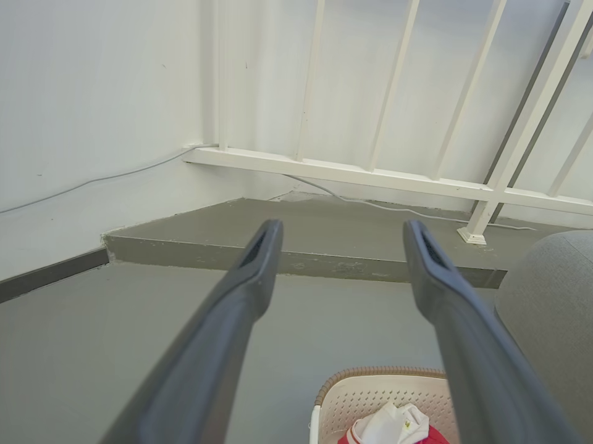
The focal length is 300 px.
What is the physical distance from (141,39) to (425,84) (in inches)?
27.06

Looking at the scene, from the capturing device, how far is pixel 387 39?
2.577ft

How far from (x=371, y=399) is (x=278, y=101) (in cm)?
72.5

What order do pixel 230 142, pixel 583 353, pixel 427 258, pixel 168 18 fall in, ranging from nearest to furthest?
pixel 427 258 → pixel 583 353 → pixel 168 18 → pixel 230 142

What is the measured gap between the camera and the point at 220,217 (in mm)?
826

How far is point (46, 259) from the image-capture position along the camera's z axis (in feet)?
2.113

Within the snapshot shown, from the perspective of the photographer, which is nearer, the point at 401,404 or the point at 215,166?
the point at 401,404

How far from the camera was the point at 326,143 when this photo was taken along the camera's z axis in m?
0.944

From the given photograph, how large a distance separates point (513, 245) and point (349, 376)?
781 mm

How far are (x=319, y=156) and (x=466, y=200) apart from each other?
1.737 feet

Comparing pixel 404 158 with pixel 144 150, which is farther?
pixel 404 158

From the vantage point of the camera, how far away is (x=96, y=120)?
1.894 feet

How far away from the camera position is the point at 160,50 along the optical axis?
589 millimetres

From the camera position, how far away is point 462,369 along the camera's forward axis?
6.1 cm

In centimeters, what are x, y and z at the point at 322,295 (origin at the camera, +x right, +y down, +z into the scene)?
(6.2, 17.4, 72.2)

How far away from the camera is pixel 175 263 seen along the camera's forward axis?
747 mm

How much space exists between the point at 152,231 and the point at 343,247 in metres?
0.455

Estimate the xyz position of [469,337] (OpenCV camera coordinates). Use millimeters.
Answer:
(38, 25, 62)

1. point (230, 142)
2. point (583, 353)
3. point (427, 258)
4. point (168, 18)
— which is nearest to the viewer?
point (427, 258)

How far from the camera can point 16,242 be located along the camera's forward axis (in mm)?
590

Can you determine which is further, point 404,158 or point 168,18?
point 404,158

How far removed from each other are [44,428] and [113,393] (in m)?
0.091

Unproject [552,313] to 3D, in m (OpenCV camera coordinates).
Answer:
(0.436, 0.159, 0.465)
